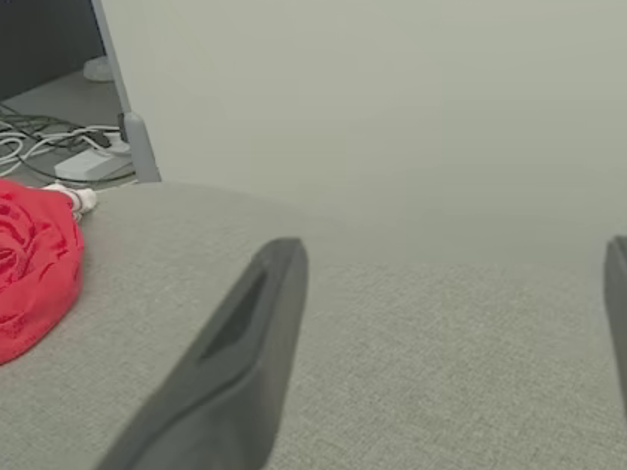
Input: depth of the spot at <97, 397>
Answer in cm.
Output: 40.4 centimeters.
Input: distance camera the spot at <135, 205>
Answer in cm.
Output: 64.5 centimeters.
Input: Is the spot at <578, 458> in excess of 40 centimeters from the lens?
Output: No.
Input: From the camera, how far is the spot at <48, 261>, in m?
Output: 0.502 meters.
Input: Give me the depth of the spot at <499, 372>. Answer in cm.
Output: 36.9 centimeters.
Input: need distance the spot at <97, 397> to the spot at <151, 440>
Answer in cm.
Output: 34.7 centimeters.
